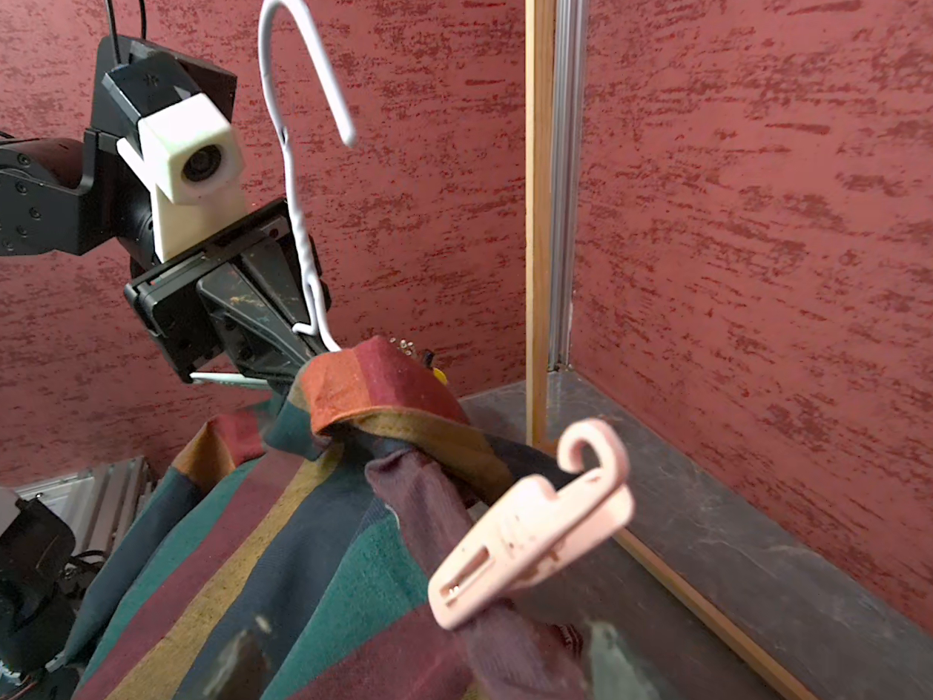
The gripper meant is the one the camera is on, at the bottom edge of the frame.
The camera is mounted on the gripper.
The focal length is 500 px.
Lining up with the pink clothespin — what's the left/right and up/down move for the gripper (m)? Count right and down as positive.
Answer:
[0.023, -0.014]
how far forward must the claw go to be level with the pink clothespin
Measure in m.
Answer:
0.017
